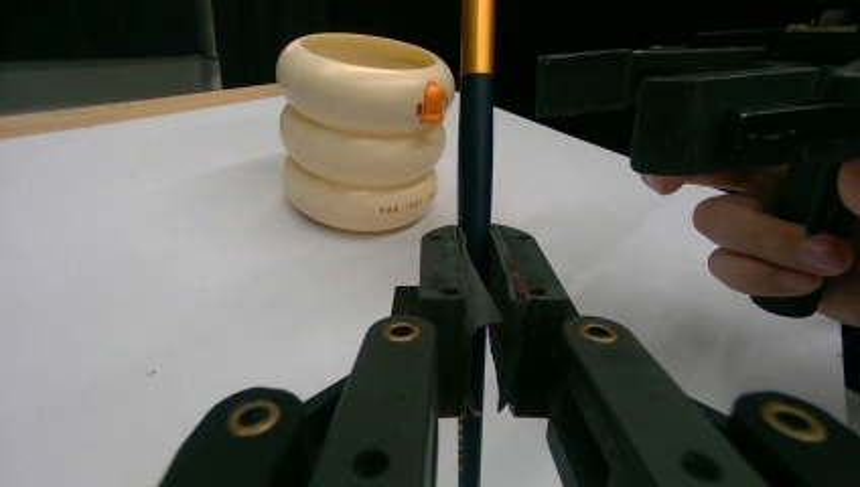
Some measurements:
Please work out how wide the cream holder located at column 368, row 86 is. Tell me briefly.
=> 0.096 metres, roughly.
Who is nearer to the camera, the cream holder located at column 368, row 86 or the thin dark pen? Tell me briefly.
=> The thin dark pen is nearer the lens.
